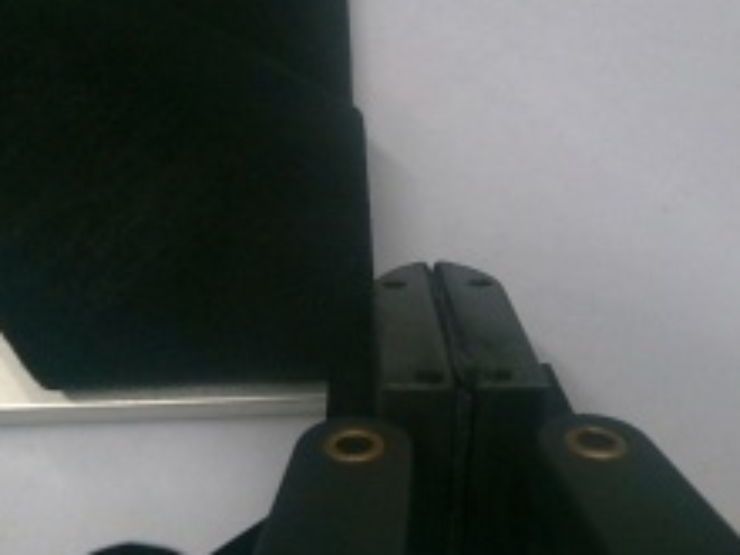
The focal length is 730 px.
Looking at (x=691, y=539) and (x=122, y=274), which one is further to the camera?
(x=122, y=274)

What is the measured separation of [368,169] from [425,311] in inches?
1.91

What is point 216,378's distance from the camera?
0.090 m

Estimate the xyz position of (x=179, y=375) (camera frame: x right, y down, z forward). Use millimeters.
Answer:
(-24, 12, 92)

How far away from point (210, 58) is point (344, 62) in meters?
0.030

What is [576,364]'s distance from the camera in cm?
11.7

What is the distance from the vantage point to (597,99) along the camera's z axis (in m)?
0.144

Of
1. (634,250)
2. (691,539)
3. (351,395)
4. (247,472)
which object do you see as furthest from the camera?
(634,250)

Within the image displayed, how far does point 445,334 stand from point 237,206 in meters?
0.037

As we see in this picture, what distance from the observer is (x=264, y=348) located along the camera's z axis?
0.299 ft

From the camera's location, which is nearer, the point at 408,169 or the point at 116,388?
the point at 116,388

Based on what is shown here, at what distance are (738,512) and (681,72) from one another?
87 millimetres

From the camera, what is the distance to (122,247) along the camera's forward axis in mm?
97

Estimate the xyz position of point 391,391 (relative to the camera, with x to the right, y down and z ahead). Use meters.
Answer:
(0.002, 0.011, 0.074)

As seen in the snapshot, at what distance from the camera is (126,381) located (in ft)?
0.301

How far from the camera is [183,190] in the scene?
0.103 meters

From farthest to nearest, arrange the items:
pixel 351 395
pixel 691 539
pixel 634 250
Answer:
pixel 634 250 → pixel 351 395 → pixel 691 539

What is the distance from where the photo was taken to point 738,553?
0.055 metres

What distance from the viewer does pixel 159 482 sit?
0.106 metres

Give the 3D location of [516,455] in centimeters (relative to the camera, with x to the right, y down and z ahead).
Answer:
(1.5, 1.8, 7.4)

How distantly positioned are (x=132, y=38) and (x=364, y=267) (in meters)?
0.064

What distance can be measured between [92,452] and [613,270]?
0.292 feet
